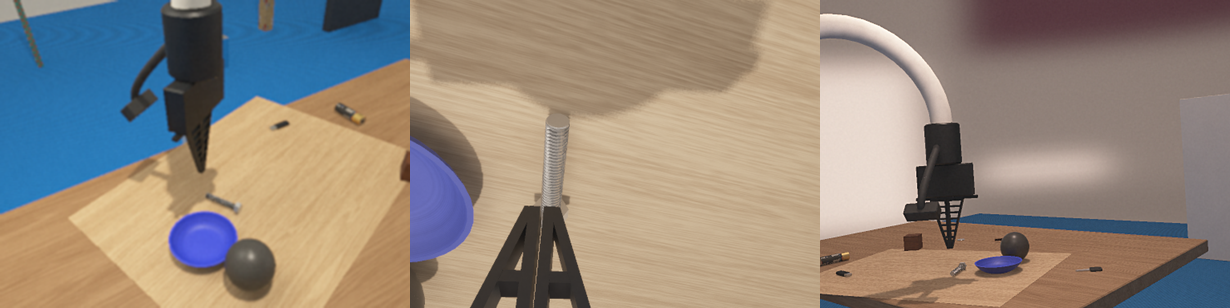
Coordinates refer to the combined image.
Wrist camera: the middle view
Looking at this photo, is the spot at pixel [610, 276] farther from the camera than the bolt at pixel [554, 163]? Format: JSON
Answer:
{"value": true}
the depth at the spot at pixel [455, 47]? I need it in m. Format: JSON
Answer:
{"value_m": 0.148}
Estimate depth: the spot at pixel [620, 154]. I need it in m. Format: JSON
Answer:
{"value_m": 0.189}
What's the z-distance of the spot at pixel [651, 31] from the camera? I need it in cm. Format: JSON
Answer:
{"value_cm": 14.9}
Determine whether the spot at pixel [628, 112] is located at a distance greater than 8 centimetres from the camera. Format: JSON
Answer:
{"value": true}
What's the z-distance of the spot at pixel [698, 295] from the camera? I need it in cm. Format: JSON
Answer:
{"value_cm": 28.0}
